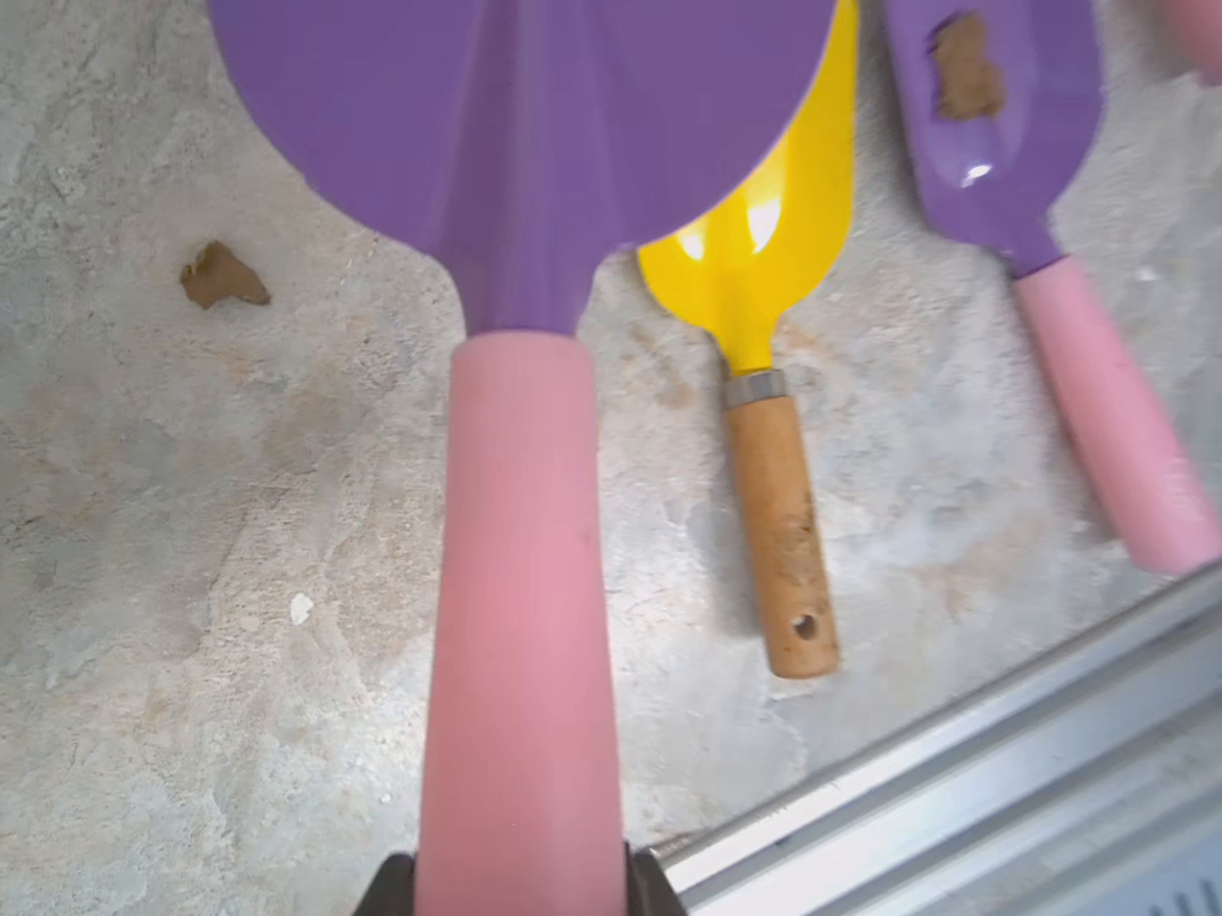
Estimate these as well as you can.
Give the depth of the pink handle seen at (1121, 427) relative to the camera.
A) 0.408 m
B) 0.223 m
B)
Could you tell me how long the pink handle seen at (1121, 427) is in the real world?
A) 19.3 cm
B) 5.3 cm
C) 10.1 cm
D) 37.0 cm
C)
